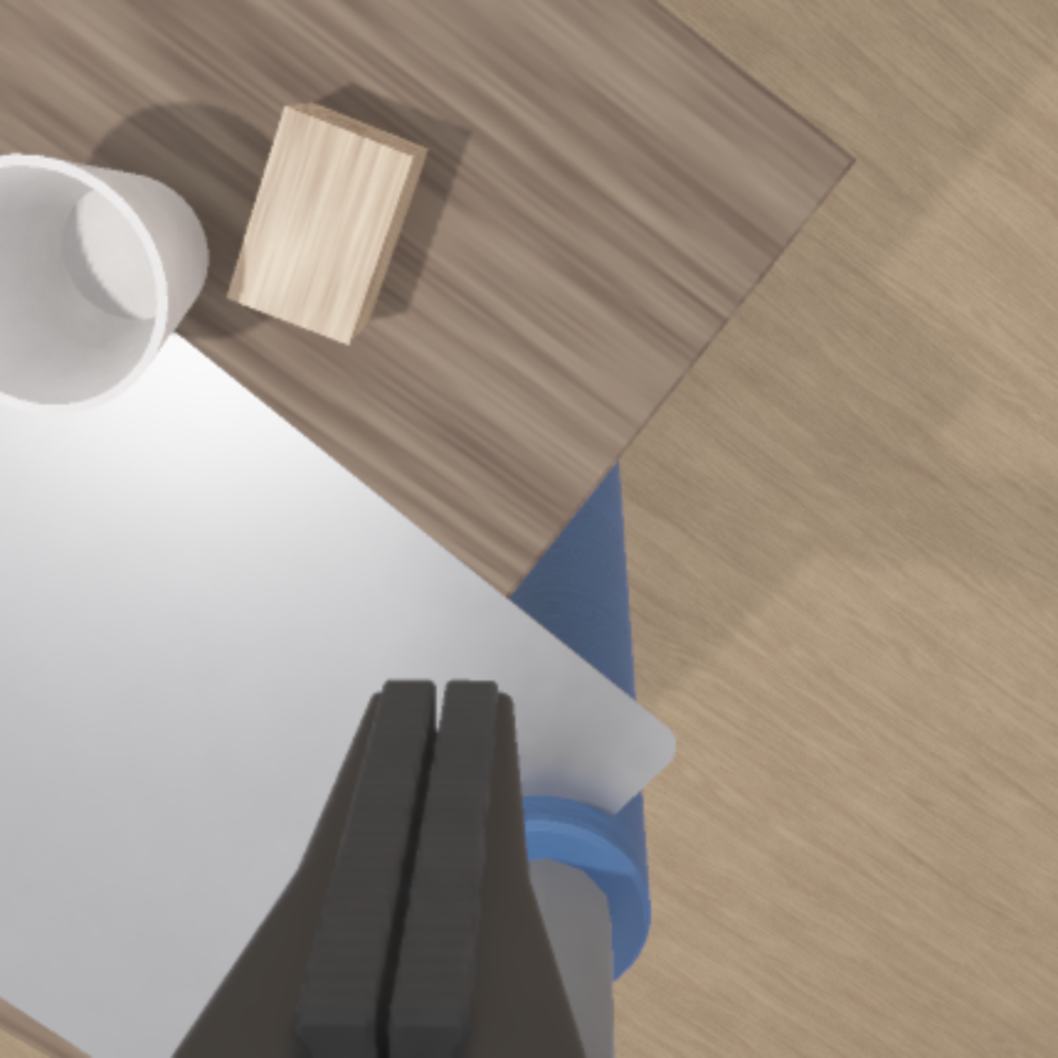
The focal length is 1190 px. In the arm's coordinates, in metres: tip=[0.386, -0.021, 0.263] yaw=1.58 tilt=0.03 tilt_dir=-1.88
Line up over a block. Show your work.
Block: at (326, 220)
Going straight down, the gripper lands at: (550, 265)
Gap right in the picture: about -0.070 m
Gap up in the picture: about 0.020 m
Picture right, in the arm's axes = (cos(yaw), sin(yaw)) = (cos(1.58), sin(1.58)) = (-0.009, 1.000)
Picture up, in the arm's axes = (-sin(yaw), cos(yaw)) = (-1.000, -0.009)
Move = gap right * picture right + gap up * picture up = -0.070 * (-0.009, 1.000) + 0.020 * (-1.000, -0.009) = (-0.019, -0.070) m
Target = tip + move = (0.386, -0.021) + (-0.019, -0.070) = (0.367, -0.091) m
Distance to move = sqrt((-0.019)^2 + (-0.070)^2) = 0.073 m
Lined up to begin with (within 0.02 m)? 0.073 >= 0.02, so no
